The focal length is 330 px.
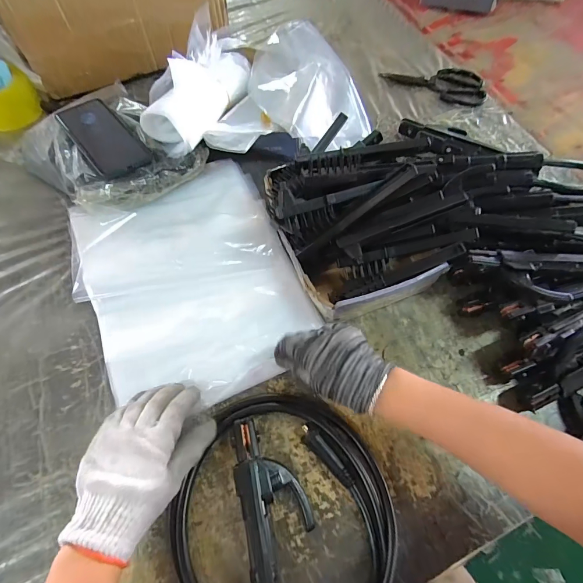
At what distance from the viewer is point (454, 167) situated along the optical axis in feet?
1.743

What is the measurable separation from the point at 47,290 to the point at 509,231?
660mm

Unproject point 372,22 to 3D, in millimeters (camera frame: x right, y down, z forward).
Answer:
(203, -677, 844)

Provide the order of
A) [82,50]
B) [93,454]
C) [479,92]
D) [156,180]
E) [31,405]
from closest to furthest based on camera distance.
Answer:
[93,454], [31,405], [156,180], [82,50], [479,92]

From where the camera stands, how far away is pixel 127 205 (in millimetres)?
496

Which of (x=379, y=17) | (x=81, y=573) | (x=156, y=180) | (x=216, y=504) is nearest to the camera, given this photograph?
(x=81, y=573)

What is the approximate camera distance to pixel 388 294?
421 millimetres

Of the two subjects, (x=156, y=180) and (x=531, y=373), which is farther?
(x=156, y=180)

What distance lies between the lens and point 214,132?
52.3 centimetres

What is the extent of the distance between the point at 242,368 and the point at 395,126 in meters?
0.549

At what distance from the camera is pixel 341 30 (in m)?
0.820

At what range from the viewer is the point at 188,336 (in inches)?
16.77

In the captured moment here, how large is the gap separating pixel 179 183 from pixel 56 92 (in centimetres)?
35.5

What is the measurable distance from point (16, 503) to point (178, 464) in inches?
7.60

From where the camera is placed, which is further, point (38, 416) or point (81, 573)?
point (38, 416)

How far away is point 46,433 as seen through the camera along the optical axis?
39.0 centimetres

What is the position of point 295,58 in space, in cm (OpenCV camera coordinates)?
(0.7, -44.9, 64.5)

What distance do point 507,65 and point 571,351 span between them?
2.383ft

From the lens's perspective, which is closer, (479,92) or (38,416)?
(38,416)

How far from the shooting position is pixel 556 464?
0.264 m

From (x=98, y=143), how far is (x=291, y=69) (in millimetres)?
383

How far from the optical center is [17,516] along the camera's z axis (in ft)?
1.156

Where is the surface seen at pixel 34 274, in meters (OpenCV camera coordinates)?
(-0.372, -0.024, 0.484)
